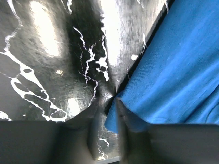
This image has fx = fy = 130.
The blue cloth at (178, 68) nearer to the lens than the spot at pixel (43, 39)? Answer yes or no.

no

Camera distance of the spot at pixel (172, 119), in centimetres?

19.7 centimetres

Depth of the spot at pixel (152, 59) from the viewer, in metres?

0.127 metres

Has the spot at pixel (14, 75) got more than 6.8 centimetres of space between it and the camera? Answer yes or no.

yes

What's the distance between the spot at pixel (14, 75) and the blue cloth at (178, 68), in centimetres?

15.8 centimetres

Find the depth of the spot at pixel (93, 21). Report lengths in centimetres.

10.2 centimetres

